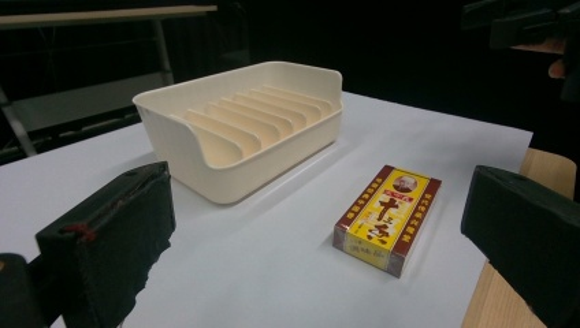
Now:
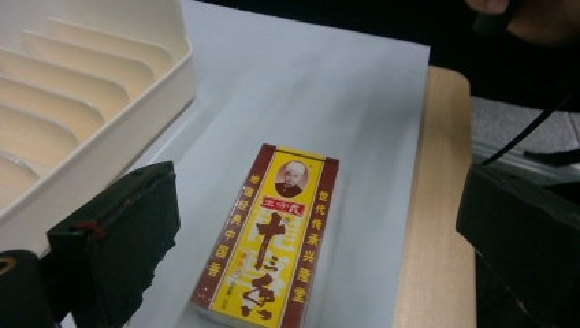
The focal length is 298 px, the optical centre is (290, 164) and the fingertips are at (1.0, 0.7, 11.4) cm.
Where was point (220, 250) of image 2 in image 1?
[355, 208]
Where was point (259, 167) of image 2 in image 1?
[382, 175]
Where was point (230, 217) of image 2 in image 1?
[361, 194]
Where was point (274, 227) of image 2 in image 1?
[391, 204]
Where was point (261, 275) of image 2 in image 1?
[381, 224]
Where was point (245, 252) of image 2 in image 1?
[371, 211]
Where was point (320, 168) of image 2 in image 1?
[426, 182]
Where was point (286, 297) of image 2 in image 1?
[397, 237]
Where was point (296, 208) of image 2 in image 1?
[407, 198]
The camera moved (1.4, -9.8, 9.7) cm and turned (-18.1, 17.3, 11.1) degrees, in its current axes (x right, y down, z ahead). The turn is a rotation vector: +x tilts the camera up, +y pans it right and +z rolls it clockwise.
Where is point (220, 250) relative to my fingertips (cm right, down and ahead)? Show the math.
Match in image 1: (355, 208)
Lens distortion: small
With the camera's turn undone = (355, 208) rotated by (18.1, -17.3, -11.1) degrees = (262, 109)
Disparity in y = 109 - 250 = -141 px
Pixels from centre = 109 - 164 = -55 px
Depth = (focal length * move down - pixels from centre * move ahead) / disparity = (298 * (-9.8) - (-55) * 9.7) / (-141) = (-2920.4 - (-533.5)) / (-141) = -2386.9 / (-141) = 16.9 cm
Right of the camera = (x - centre x) * depth / focal length = (220 - 290) * 16.9 / 298 = -4.0 cm
Down from the camera = (y - centre y) * depth / focal length = (250 - 164) * 16.9 / 298 = 4.9 cm
Offset = (right, down, depth) - fingertips = (-4.0, 4.9, 16.9) - (1.0, 0.7, 11.4) = (-5.0, 4.2, 5.5) cm
Would the fingertips close on that exact spot? no
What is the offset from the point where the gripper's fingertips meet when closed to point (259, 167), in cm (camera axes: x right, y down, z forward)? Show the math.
Match in image 1: (382, 175)
Lens distortion: small
With the camera's turn undone = (382, 175) rotated by (18.1, -17.3, -11.1) degrees = (282, 71)
Disparity in y = 71 - 167 = -96 px
Pixels from centre = 71 - 164 = -93 px
Depth = (focal length * move down - pixels from centre * move ahead) / disparity = (298 * (-9.8) - (-93) * 9.7) / (-96) = (-2920.4 - (-902.1)) / (-96) = -2018.3 / (-96) = 21.0 cm
Right of the camera = (x - centre x) * depth / focal length = (259 - 290) * 21.0 / 298 = -2.2 cm
Down from the camera = (y - centre y) * depth / focal length = (167 - 164) * 21.0 / 298 = 0.2 cm
Offset = (right, down, depth) - fingertips = (-2.2, 0.2, 21.0) - (1.0, 0.7, 11.4) = (-3.2, -0.5, 9.6) cm
Would the fingertips close on that exact spot? no
